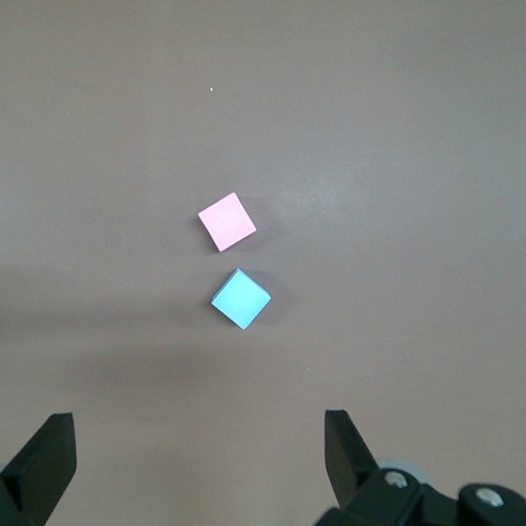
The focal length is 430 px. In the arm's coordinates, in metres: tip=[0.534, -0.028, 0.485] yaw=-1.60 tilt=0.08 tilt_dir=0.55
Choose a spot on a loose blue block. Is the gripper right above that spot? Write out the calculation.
Loose blue block: pixel (239, 299)
Where the gripper would land: (232, 293)
Gap right in the image ≈ 0.010 m
Gap up in the image ≈ -0.010 m
Image right, in the arm's axes = (cos(yaw), sin(yaw)) = (cos(-1.60), sin(-1.60)) = (-0.029, -1.000)
Image up, in the arm's axes = (-sin(yaw), cos(yaw)) = (1.000, -0.029)
Move = gap right * image right + gap up * image up = 0.010 * (-0.029, -1.000) + (-0.010) * (1.000, -0.029) = (-0.010, -0.010) m
New position = tip + move = (0.534, -0.028) + (-0.010, -0.010) = (0.524, -0.038) m
Length of the move = sqrt((-0.010)^2 + (-0.010)^2) = 0.014 m
Lined up (within 0.02 m)? 0.014 < 0.02, so yes
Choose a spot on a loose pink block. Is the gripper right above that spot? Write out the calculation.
Loose pink block: pixel (226, 223)
Where the gripper would land: (232, 293)
Gap right in the image ≈ -0.007 m
Gap up in the image ≈ 0.098 m
Image right, in the arm's axes = (cos(yaw), sin(yaw)) = (cos(-1.60), sin(-1.60)) = (-0.029, -1.000)
Image up, in the arm's axes = (-sin(yaw), cos(yaw)) = (1.000, -0.029)
Move = gap right * image right + gap up * image up = -0.007 * (-0.029, -1.000) + 0.098 * (1.000, -0.029) = (0.098, 0.004) m
New position = tip + move = (0.534, -0.028) + (0.098, 0.004) = (0.632, -0.024) m
Length of the move = sqrt(0.098^2 + 0.004^2) = 0.098 m
Lined up (within 0.02 m)? 0.098 >= 0.02, so no
